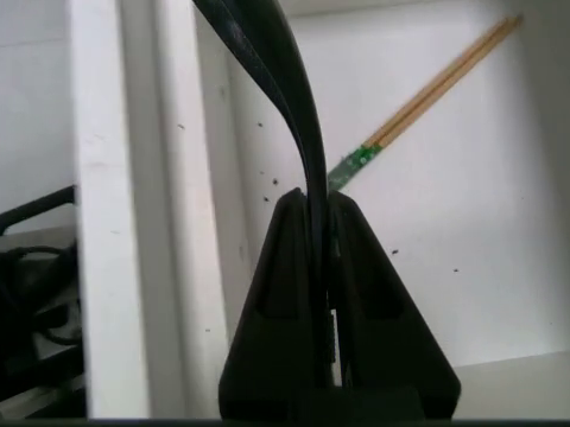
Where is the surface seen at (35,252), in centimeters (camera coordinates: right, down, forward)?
(-30.2, 4.7, 46.5)

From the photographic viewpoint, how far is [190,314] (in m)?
0.138

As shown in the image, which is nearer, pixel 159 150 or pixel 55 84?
pixel 159 150

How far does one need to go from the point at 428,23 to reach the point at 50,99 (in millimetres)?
775

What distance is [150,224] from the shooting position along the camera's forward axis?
128mm

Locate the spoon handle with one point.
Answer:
[266,82]

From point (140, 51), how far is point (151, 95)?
0.052 ft

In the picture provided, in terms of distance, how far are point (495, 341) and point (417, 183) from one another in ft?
0.393

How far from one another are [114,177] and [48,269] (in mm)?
420

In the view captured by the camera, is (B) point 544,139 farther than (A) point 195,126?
Yes

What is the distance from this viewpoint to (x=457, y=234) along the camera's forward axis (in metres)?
0.270

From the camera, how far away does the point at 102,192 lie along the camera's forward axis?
12.0 cm

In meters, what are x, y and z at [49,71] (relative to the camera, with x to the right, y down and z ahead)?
(-0.493, -0.297, 0.802)

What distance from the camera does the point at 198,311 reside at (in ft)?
0.453

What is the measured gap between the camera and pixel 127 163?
0.122 meters

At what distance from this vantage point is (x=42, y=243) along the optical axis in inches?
18.84

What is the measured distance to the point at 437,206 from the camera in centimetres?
27.4

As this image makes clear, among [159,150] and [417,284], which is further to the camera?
[417,284]
